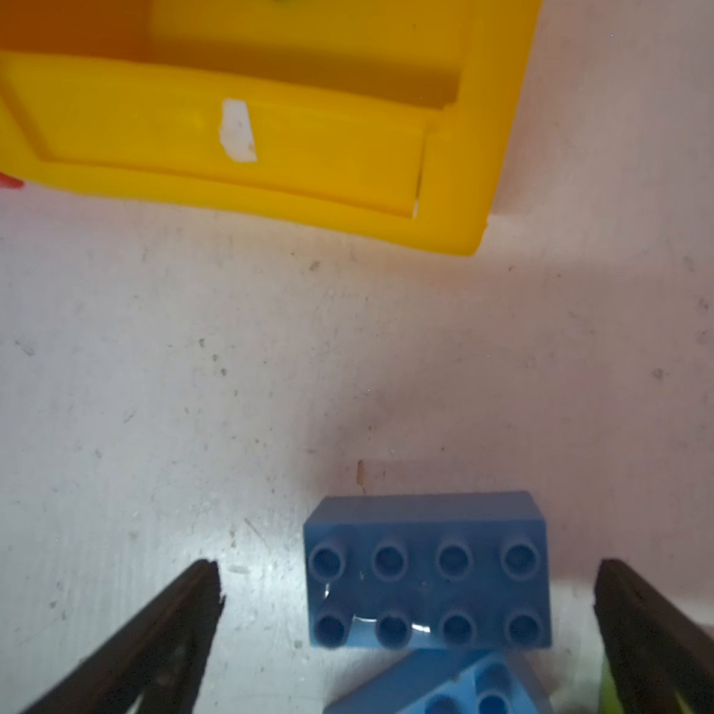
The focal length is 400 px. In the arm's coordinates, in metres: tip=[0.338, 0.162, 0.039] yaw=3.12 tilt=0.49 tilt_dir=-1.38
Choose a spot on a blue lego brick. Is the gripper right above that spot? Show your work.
Blue lego brick: at (427, 570)
Spot straight below the gripper: (403, 559)
Offset right in the image ≈ 0.006 m
Offset up in the image ≈ -0.003 m
Image right, in the arm's axes = (cos(yaw), sin(yaw)) = (cos(3.12), sin(3.12)) = (-1.000, 0.022)
Image up, in the arm's axes = (-sin(yaw), cos(yaw)) = (-0.022, -1.000)
Move = offset right × image right + offset up × image up = 0.006 × (-1.000, 0.022) + (-0.003) × (-0.022, -1.000) = (-0.006, 0.003) m
Goal = tip + move = (0.338, 0.162) + (-0.006, 0.003) = (0.332, 0.165) m
Distance to move = √((-0.006)² + 0.003²) = 0.007 m
Lined up (within 0.02 m)? 0.007 < 0.02, so yes
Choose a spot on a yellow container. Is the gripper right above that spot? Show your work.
Yellow container: at (327, 110)
Spot straight below the gripper: (403, 559)
Offset right in the image ≈ -0.012 m
Offset up in the image ≈ 0.094 m
Image right, in the arm's axes = (cos(yaw), sin(yaw)) = (cos(3.12), sin(3.12)) = (-1.000, 0.022)
Image up, in the arm's axes = (-sin(yaw), cos(yaw)) = (-0.022, -1.000)
Move = offset right × image right + offset up × image up = -0.012 × (-1.000, 0.022) + 0.094 × (-0.022, -1.000) = (0.010, -0.094) m
Goal = tip + move = (0.338, 0.162) + (0.010, -0.094) = (0.348, 0.068) m
Distance to move = √(0.010² + (-0.094)²) = 0.095 m
Lined up (within 0.02 m)? 0.095 ≥ 0.02, so no
